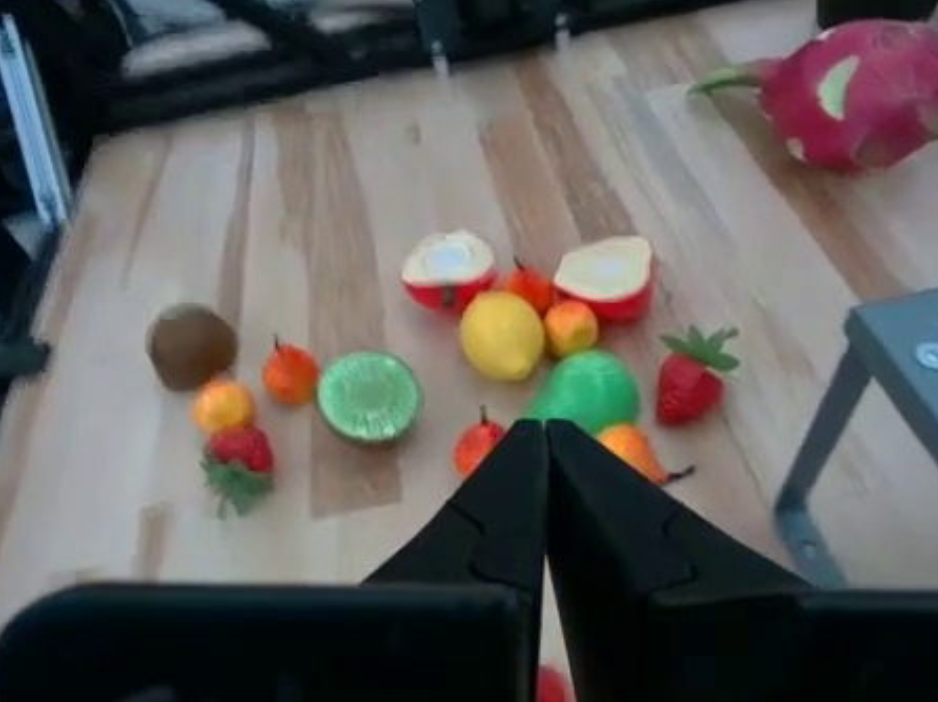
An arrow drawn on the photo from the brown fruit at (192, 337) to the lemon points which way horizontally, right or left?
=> right
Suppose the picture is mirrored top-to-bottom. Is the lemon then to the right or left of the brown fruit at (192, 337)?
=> right
